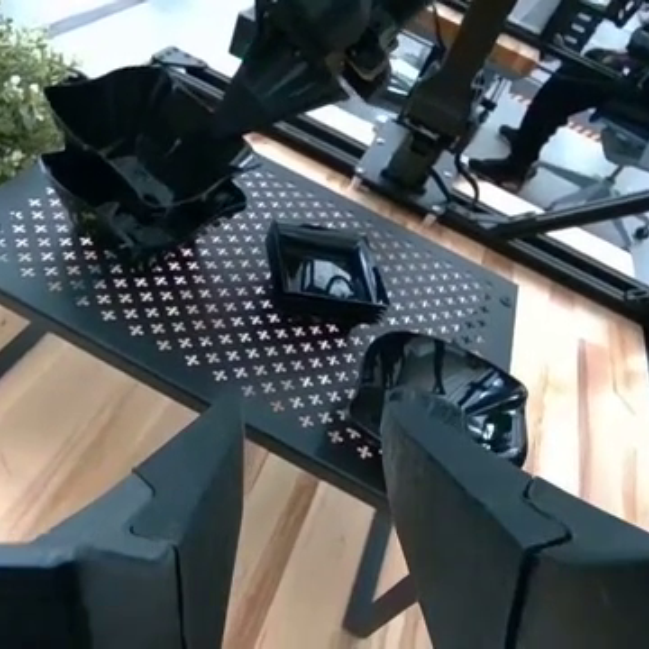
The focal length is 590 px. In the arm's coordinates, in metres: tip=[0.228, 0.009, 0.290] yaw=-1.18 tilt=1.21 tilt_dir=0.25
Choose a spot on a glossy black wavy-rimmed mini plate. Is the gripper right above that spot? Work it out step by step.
Glossy black wavy-rimmed mini plate: at (413, 361)
Spot straight below the gripper: below the picture
Gap right in the picture ≈ 0.103 m
Gap up in the picture ≈ 0.147 m
Picture right, in the arm's axes = (cos(yaw), sin(yaw)) = (cos(-1.18), sin(-1.18)) = (0.381, -0.925)
Picture up, in the arm's axes = (-sin(yaw), cos(yaw)) = (0.925, 0.381)
Move = gap right * picture right + gap up * picture up = 0.103 * (0.381, -0.925) + 0.147 * (0.925, 0.381) = (0.175, -0.039) m
Target = tip + move = (0.228, 0.009) + (0.175, -0.039) = (0.403, -0.030) m
Length of the move = sqrt(0.175^2 + (-0.039)^2) = 0.179 m
Lined up (within 0.02 m)? 0.179 >= 0.02, so no
